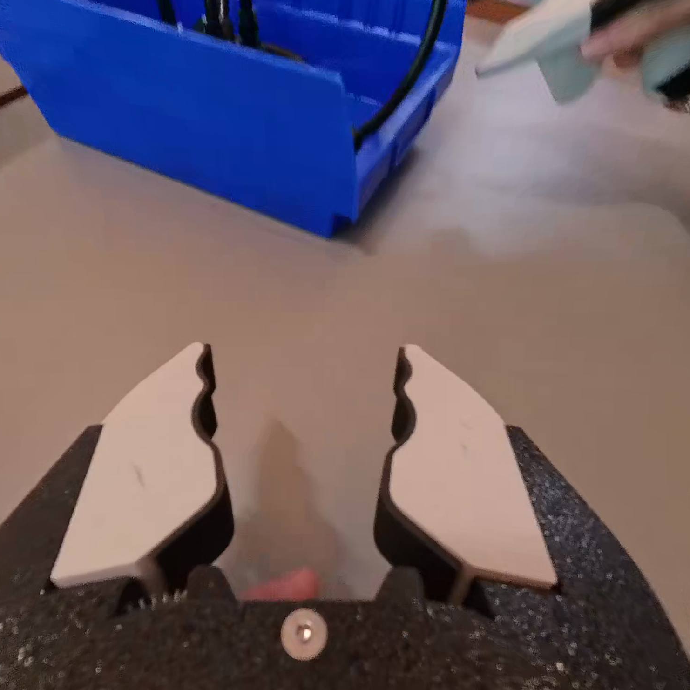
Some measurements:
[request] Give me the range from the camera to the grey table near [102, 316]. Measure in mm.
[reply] about 219 millimetres
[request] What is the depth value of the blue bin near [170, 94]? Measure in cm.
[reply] about 23.2 centimetres
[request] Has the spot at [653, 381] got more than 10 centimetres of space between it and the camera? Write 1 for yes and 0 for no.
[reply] 1
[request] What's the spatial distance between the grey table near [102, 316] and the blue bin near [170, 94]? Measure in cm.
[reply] about 14.1 centimetres
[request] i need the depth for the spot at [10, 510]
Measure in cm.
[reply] about 15.3 centimetres
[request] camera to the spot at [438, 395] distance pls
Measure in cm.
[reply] about 10.1 centimetres
